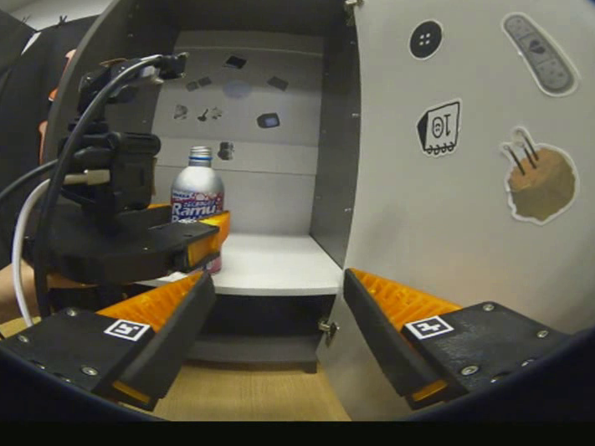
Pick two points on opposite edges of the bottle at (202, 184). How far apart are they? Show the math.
Physical size: about 6.5 cm
Endpoints: (172, 184), (223, 184)
Size in pixels = 223 - 172 = 51 px
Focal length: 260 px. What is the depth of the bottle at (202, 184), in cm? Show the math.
Distance from the camera = focal length * physical size / size in pixels = 260 * 6.5 / 51 = 33.1 cm
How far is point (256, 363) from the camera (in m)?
0.33
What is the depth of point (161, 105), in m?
0.55
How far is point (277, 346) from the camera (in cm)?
38.2
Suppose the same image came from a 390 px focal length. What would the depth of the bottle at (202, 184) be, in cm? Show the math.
Distance from the camera = focal length * physical size / size in pixels = 390 * 6.5 / 51 = 49.7 cm
